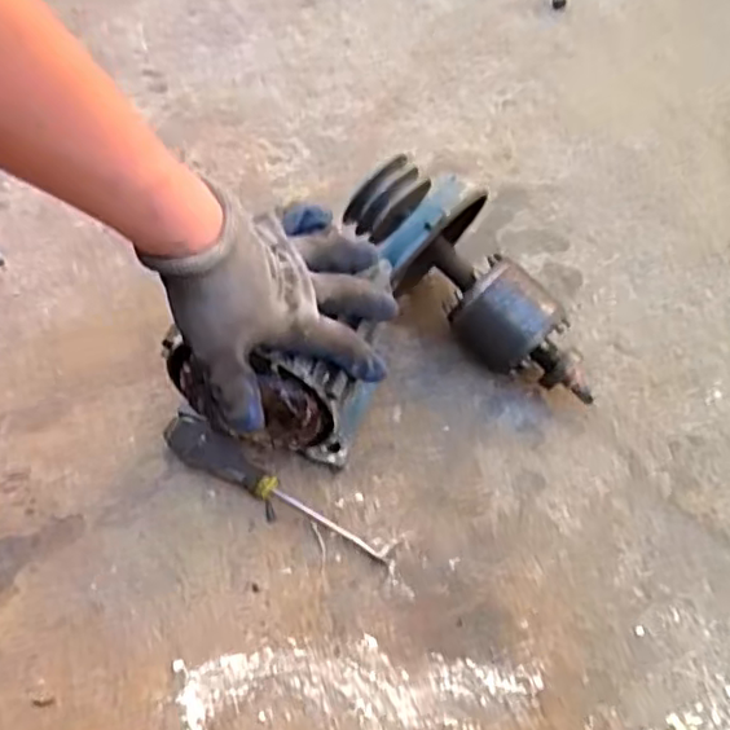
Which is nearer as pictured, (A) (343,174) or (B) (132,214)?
(B) (132,214)

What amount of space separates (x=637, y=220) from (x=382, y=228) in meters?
0.263

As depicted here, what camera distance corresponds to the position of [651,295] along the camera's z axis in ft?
2.193

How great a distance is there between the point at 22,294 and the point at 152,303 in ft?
0.367

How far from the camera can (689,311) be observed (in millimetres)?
658

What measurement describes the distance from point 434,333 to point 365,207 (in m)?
0.128

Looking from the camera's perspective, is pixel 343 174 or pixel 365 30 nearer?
pixel 343 174

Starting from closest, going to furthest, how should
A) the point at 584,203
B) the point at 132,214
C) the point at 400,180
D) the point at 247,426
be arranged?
the point at 132,214, the point at 247,426, the point at 400,180, the point at 584,203

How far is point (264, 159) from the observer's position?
0.791 metres

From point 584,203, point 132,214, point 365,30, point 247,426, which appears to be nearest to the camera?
point 132,214

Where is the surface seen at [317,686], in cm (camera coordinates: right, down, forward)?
(-3.2, 21.5, 51.0)

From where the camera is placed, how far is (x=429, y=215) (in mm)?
559

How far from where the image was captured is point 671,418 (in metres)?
0.605

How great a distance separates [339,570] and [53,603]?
0.657 ft

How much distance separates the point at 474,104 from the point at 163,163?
1.714 feet

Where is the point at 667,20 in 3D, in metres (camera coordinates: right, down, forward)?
(0.339, -0.386, 0.852)

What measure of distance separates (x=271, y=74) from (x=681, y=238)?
47.8 centimetres

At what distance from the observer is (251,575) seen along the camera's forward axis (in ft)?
1.803

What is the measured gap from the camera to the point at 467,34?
2.885ft

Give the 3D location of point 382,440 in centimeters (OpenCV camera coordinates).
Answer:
(1.4, 6.0, 60.5)

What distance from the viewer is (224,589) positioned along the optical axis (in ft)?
1.785

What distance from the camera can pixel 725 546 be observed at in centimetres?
54.6

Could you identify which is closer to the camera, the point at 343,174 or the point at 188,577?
the point at 188,577
